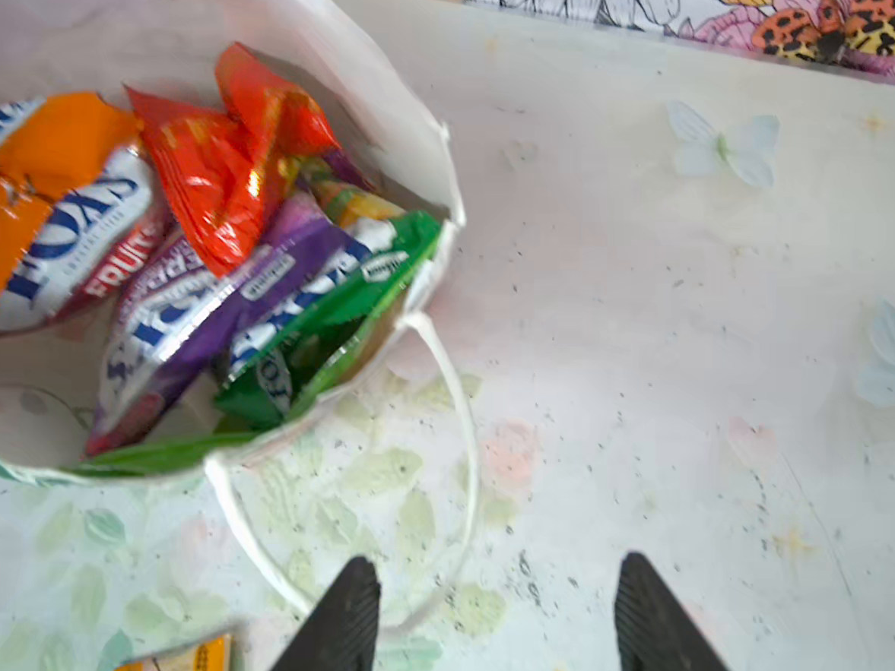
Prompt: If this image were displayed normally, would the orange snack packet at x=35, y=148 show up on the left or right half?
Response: left

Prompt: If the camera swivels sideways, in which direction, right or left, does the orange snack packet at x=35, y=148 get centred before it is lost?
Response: left

